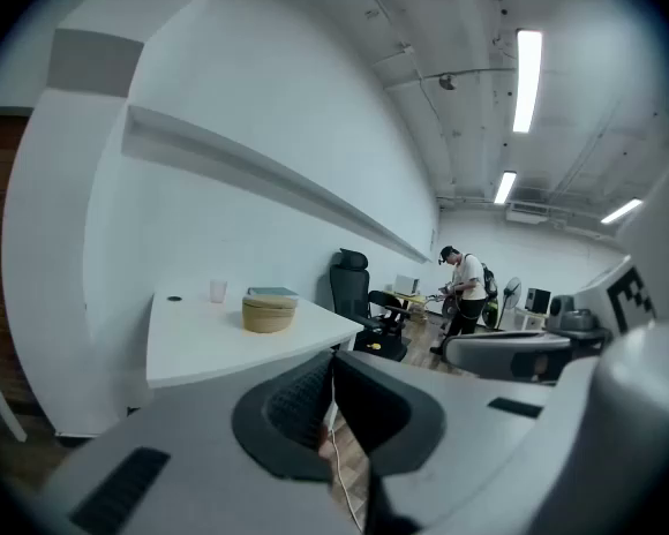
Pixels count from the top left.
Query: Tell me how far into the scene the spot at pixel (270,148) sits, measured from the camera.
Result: 0.734 m.
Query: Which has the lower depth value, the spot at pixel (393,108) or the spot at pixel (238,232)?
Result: The spot at pixel (238,232).
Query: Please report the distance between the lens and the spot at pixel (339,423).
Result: 0.932 m.
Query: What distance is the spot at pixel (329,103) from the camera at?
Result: 0.939 m.
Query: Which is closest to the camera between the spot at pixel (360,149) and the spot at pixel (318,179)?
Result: The spot at pixel (318,179).
